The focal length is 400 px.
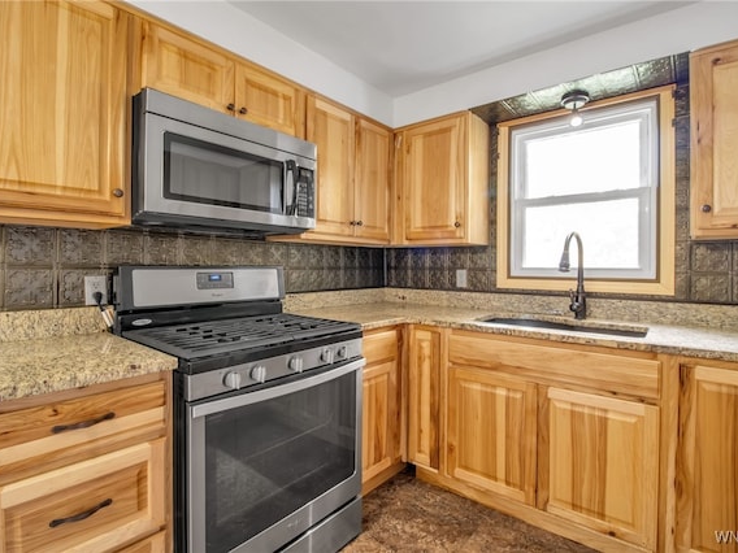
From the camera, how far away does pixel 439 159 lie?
2.48 meters

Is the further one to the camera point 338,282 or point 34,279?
point 338,282

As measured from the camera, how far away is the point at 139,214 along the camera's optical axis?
1450 millimetres

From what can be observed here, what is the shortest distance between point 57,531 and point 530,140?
9.11 ft

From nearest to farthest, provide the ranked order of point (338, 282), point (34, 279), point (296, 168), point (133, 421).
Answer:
1. point (133, 421)
2. point (34, 279)
3. point (296, 168)
4. point (338, 282)

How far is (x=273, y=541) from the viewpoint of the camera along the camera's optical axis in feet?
4.74

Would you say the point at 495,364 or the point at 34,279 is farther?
the point at 495,364

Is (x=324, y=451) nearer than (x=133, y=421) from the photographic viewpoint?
No

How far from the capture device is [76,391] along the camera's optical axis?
1.06m

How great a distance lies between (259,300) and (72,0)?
4.41 ft

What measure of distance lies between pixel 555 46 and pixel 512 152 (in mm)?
640

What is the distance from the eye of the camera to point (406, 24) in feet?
6.34

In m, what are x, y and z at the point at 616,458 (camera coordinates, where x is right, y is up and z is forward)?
(1.01, -0.74, 1.60)

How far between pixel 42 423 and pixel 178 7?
5.11ft

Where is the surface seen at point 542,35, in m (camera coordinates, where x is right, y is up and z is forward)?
(0.87, 1.20, 1.97)

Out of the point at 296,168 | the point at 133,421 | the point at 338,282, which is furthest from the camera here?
the point at 338,282

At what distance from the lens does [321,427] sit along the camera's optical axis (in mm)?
1646

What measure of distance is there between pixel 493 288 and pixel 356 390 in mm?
1251

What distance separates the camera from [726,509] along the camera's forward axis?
1.37m

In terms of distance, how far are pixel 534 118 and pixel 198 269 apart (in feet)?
6.89

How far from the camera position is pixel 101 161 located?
1400 mm

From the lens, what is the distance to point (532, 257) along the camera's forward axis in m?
2.50

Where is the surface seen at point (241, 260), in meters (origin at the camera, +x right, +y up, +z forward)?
(-0.68, 0.09, 2.13)
